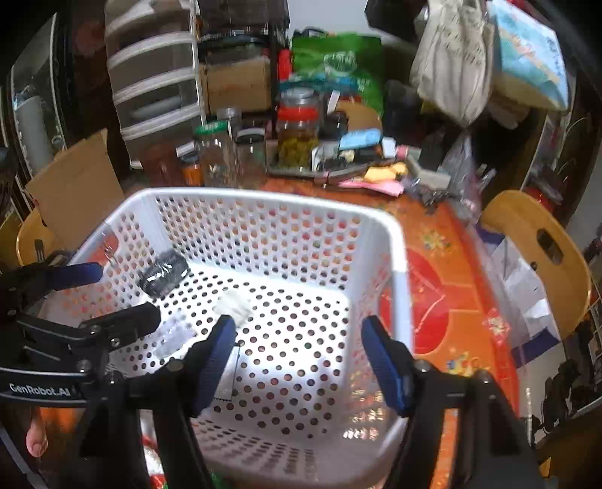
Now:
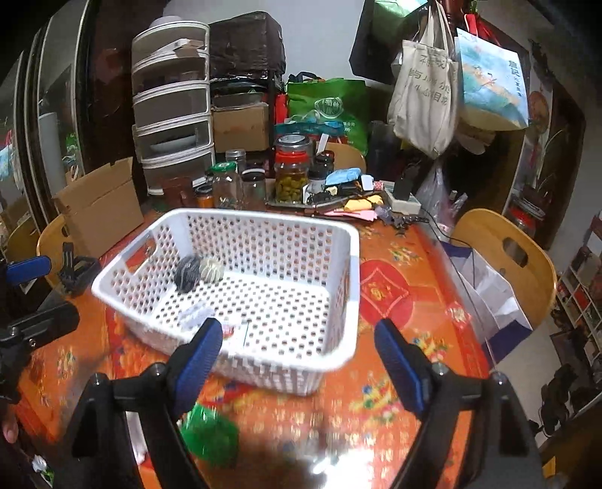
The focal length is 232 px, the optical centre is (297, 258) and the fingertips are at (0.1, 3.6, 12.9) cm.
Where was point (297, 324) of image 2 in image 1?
[305, 347]
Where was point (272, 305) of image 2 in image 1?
[271, 319]
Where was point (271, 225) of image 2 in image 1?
[268, 209]
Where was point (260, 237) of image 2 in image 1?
[253, 225]
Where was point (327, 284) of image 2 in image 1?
[346, 289]
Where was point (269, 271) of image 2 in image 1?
[267, 268]
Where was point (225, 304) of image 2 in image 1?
[209, 317]
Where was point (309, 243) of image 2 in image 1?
[324, 235]
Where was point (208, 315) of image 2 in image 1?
[189, 332]
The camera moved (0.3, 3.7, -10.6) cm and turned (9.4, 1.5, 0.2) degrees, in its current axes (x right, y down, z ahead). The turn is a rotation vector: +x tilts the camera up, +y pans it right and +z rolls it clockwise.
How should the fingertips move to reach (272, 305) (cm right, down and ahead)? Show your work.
Match in image 1: (271, 319)
Lens distortion: small
Corrected for the turn = (271, 319) rotated by (-9.4, -1.5, -0.2) degrees = (263, 362)
Disparity in y = 362 - 305 = 57 px
Pixels from centre = 362 - 258 = 104 px
Depth = (focal length · move down - pixels from centre · move ahead) / disparity = (232 · 3.7 - 104 · (-10.6)) / 57 = (858.4 - (-1102.4)) / 57 = 1960.8 / 57 = 34.4 cm
Right of the camera ≈ -3.8 cm
Down from the camera ≈ 7.2 cm
From the fingertips = (right, down, depth) - fingertips = (-3.8, 7.2, 34.4) - (0.1, 3.6, 12.9) = (-3.9, 3.6, 21.5) cm
Is that point where the fingertips would close? no
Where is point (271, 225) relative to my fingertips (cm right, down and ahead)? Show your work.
Match in image 1: (268, 209)
Lens distortion: small
Corrected for the turn = (268, 209) rotated by (-9.4, -1.5, -0.2) degrees = (262, 248)
Disparity in y = 248 - 225 = 23 px
Pixels from centre = 248 - 258 = -10 px
Depth = (focal length · move down - pixels from centre · move ahead) / disparity = (232 · 3.7 - (-10) · (-10.6)) / 23 = (858.4 - 106) / 23 = 752.4 / 23 = 32.7 cm
Right of the camera = (x - centre x) · depth / focal length = (271 - 297) · 32.7 / 232 = -3.7 cm
Down from the camera = (y - centre y) · depth / focal length = (225 - 258) · 32.7 / 232 = -4.7 cm
From the fingertips = (right, down, depth) - fingertips = (-3.7, -4.7, 32.7) - (0.1, 3.6, 12.9) = (-3.8, -8.3, 19.8) cm
Is that point where the fingertips would close? no
